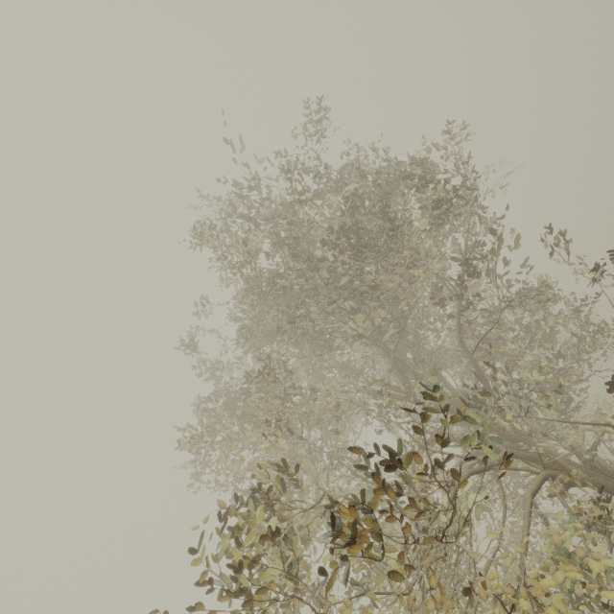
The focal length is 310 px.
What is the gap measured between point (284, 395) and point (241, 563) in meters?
3.21

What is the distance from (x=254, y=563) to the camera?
262cm

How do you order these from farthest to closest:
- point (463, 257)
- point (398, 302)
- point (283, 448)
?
point (398, 302)
point (463, 257)
point (283, 448)

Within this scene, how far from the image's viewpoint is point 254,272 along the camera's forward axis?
22.1ft

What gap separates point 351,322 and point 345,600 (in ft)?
13.7

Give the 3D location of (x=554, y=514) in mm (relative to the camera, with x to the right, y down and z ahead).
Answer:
(2956, 2486, 3674)

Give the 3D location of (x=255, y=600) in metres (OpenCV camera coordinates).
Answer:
(-0.44, 2.52, 2.63)

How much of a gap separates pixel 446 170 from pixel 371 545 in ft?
20.3

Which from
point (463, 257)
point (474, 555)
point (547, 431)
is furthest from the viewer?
point (547, 431)

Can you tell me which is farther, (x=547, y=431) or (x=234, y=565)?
(x=547, y=431)

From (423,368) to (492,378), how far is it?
3378 mm

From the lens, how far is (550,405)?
4500mm

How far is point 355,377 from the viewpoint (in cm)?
895

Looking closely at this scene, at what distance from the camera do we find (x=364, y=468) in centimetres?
279

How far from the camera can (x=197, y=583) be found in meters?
2.48

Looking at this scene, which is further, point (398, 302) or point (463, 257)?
point (398, 302)

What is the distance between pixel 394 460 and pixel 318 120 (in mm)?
7138

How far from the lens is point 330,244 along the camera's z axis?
6109mm

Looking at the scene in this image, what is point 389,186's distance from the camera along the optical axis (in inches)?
233

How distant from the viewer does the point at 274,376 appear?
5973 millimetres

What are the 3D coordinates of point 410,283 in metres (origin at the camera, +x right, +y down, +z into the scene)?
(2.05, -0.47, 6.09)

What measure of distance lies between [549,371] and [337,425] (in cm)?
558

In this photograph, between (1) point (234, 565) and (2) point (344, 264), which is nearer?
(1) point (234, 565)
